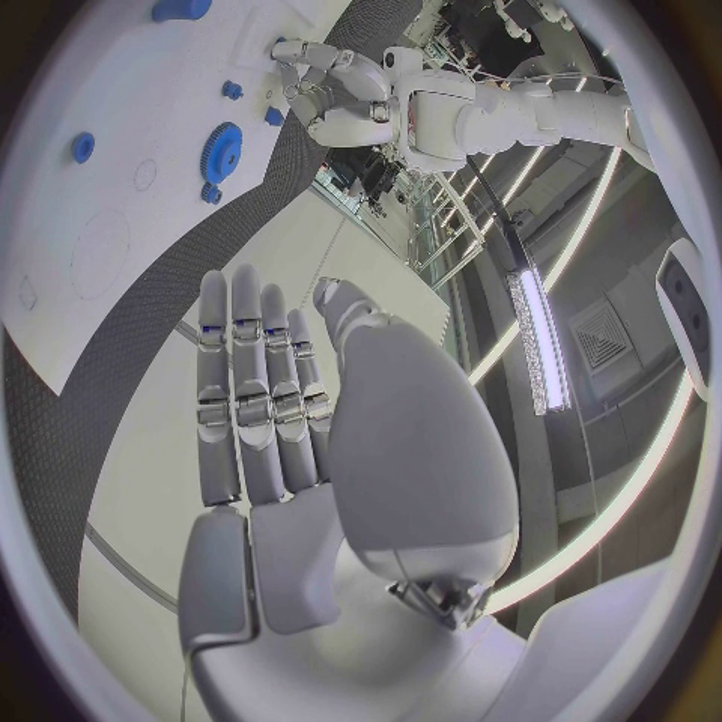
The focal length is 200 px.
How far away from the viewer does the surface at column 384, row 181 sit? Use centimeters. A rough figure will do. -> I'd say 162 centimeters.
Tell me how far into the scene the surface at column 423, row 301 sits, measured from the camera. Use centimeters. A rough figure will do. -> The camera is 144 centimeters from the surface at column 423, row 301.
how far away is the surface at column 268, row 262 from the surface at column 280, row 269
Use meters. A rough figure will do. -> Approximately 0.09 meters.
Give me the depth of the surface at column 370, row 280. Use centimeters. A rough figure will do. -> About 135 centimeters from the camera.
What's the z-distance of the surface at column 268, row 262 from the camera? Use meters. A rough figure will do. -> Estimated at 1.09 meters.
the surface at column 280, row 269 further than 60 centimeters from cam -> Yep
